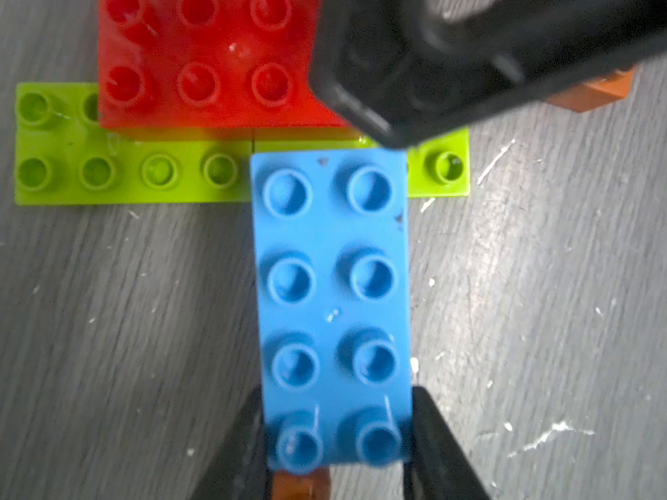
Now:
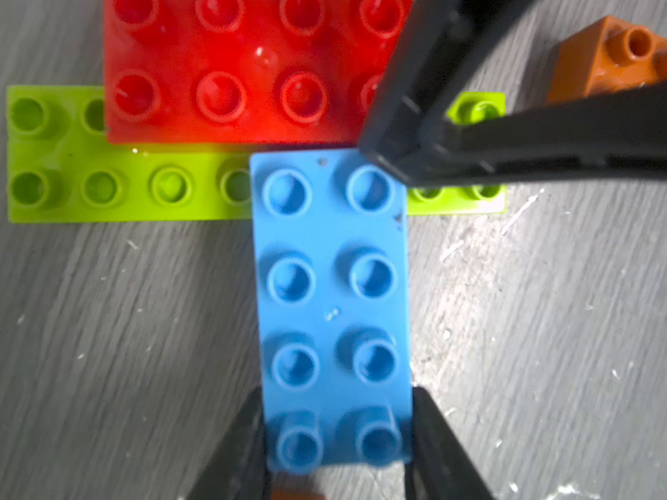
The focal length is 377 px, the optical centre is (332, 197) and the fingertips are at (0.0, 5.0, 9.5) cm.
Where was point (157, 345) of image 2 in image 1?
[161, 307]
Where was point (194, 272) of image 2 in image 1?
[191, 237]
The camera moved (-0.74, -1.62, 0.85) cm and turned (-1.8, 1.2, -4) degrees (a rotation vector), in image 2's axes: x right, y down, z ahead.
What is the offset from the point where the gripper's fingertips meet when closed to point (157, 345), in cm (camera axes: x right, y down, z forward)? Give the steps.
In image 1: (161, 307)
Lens distortion: small
With the camera's turn undone = (161, 307) rotated by (1.8, -1.2, 4) degrees = (146, 283)
Parallax in y = 283 − 345 = -62 px
Pixels from centre = 283 − 197 = 86 px
Depth = (focal length × move down − pixels from centre × move ahead) / parallax = (377 × (-1.62) − 86 × 0.85) / (-62) = (-610.74 − 73.1) / (-62) = -683.84 / (-62) = 11.0 cm
Right of the camera ≈ -5.1 cm
Down from the camera ≈ 4.0 cm
Offset = (right, down, depth) − fingertips = (-5.1, 4.0, 11.0) − (0.0, 5.0, 9.5) = (-5.1, -1.0, 1.5) cm
Between the fingers? no
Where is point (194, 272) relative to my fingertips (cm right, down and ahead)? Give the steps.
In image 1: (191, 237)
Lens distortion: small
With the camera's turn undone = (191, 237) rotated by (1.8, -1.2, 4) degrees = (180, 215)
Parallax in y = 215 − 272 = -57 px
Pixels from centre = 215 − 197 = 18 px
Depth = (focal length × move down − pixels from centre × move ahead) / parallax = (377 × (-1.62) − 18 × 0.85) / (-57) = (-610.74 − 15.3) / (-57) = -626.04 / (-57) = 11.0 cm
Right of the camera ≈ -4.0 cm
Down from the camera ≈ 2.0 cm
Offset = (right, down, depth) − fingertips = (-4.0, 2.0, 11.0) − (0.0, 5.0, 9.5) = (-4.0, -3.0, 1.5) cm
Between the fingers? no
